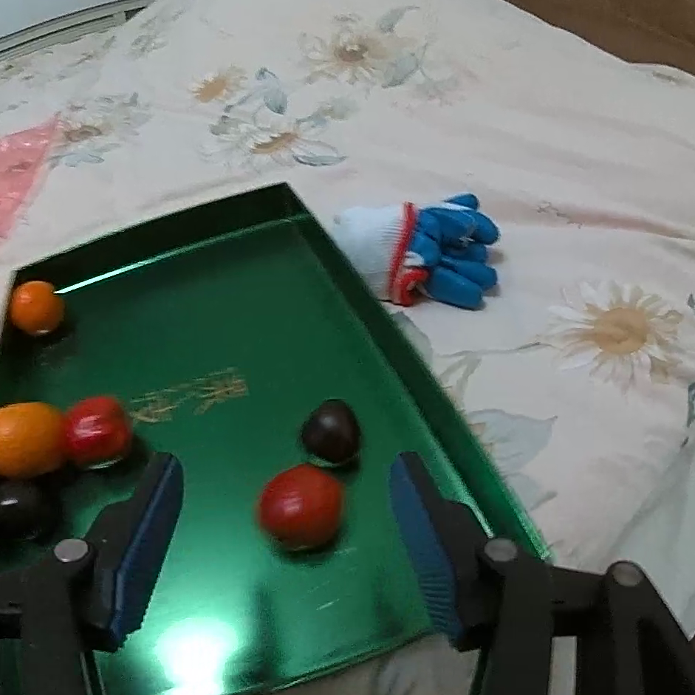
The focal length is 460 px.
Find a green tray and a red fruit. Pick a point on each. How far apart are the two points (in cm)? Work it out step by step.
Green tray: pixel (222, 316), depth ≈ 27.6 cm
Red fruit: pixel (300, 506), depth ≈ 15.9 cm
Difference across the image ≈ 8.8 cm
Depth difference = 27.6 − 15.9 = 11.7 cm
Distance = √(difference across the image² + depth difference²) = √(8.8² + 11.7²) = 14.6 cm
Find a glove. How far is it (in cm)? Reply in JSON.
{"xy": [407, 249], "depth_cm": 26.1}
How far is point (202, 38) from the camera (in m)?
0.620
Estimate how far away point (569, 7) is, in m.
0.575
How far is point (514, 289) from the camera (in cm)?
26.7
